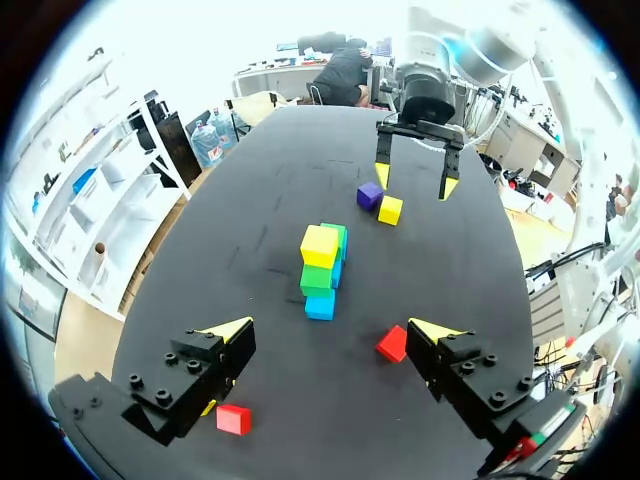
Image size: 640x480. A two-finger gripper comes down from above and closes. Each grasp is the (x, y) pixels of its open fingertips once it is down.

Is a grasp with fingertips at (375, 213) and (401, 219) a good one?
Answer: Yes

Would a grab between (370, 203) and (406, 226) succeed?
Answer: No

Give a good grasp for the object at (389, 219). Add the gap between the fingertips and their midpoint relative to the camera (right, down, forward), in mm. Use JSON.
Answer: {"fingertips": [[371, 225], [406, 207]], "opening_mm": 77, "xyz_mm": [96, -45, 322]}

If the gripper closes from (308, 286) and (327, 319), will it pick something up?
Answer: No

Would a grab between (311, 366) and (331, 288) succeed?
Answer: No

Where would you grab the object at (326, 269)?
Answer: [[299, 297], [344, 241]]

